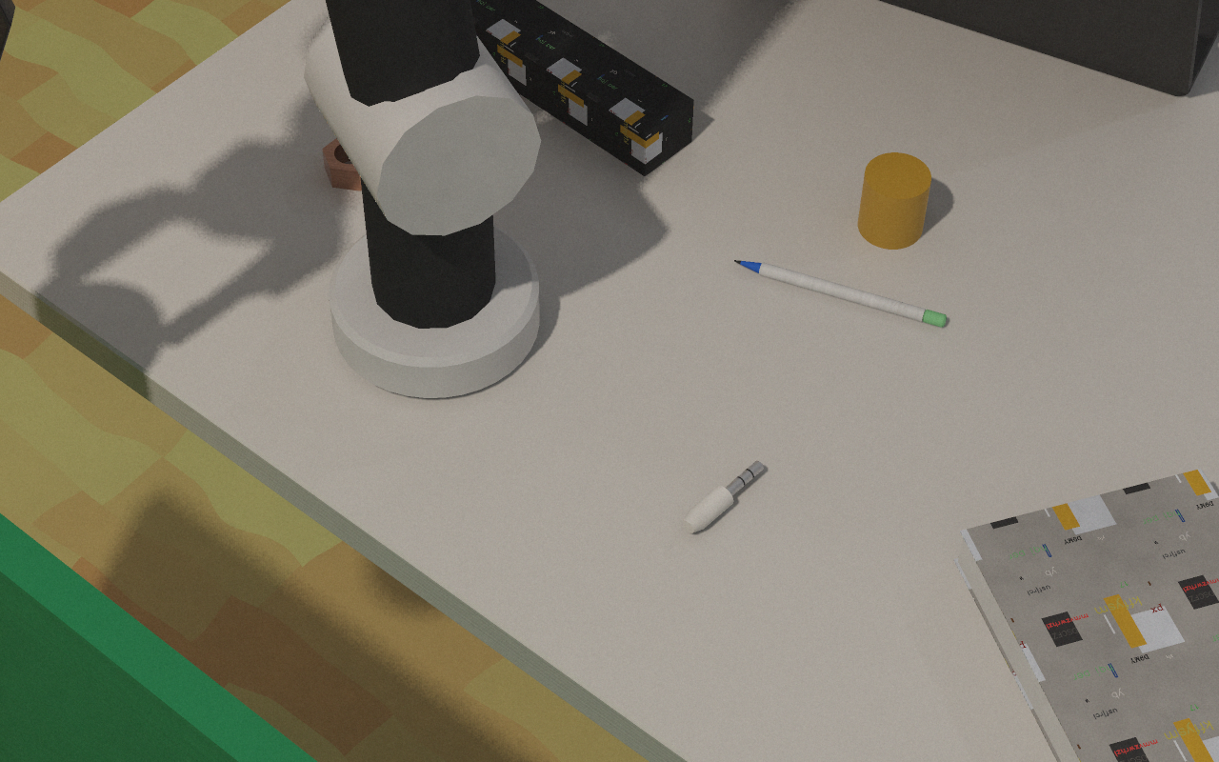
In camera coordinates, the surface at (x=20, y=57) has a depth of 2.42 m.
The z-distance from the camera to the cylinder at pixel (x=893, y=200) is 1.29 m.
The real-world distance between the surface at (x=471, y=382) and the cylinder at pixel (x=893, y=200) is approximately 0.28 m.
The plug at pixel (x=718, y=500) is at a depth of 1.18 m.
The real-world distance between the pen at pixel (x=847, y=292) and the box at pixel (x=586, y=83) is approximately 0.22 m.
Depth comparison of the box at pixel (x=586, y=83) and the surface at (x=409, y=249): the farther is the box at pixel (x=586, y=83).
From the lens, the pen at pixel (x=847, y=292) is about 1.29 m away.
